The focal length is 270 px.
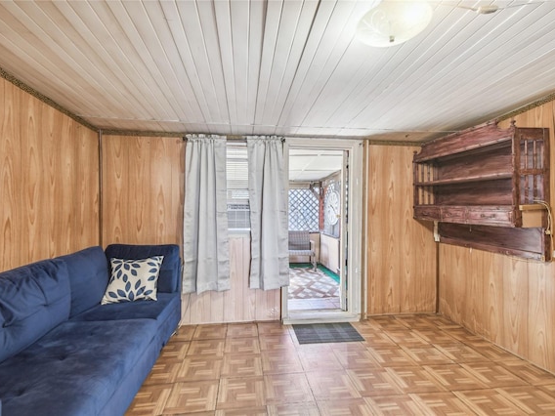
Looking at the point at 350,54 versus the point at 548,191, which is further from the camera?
the point at 548,191

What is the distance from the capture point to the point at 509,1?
1075mm

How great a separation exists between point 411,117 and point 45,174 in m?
2.98

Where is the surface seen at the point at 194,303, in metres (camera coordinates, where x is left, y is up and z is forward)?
(0.89, -1.03, 2.92)

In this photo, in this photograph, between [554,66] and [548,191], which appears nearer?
[554,66]

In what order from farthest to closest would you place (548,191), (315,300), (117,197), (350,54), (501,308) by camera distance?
(315,300) → (117,197) → (501,308) → (548,191) → (350,54)

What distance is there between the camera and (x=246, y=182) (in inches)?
121

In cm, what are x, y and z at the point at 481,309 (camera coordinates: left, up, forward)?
(-197, -98, 259)

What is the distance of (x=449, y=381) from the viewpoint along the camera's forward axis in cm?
194

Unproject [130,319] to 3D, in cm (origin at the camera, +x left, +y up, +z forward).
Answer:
(105, -80, 192)

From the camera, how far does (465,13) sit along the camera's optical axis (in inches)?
44.7

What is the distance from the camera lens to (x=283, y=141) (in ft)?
9.71

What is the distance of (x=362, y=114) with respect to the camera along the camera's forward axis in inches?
91.4

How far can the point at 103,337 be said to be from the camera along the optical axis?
163 cm

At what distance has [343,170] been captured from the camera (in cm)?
317

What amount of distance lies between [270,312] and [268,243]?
0.78m

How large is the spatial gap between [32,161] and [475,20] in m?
2.67

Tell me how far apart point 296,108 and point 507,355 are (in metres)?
2.73

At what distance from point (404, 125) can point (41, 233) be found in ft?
10.4

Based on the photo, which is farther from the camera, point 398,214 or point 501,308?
point 398,214

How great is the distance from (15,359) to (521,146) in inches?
142

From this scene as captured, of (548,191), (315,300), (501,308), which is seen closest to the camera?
(548,191)

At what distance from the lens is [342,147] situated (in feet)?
10.0
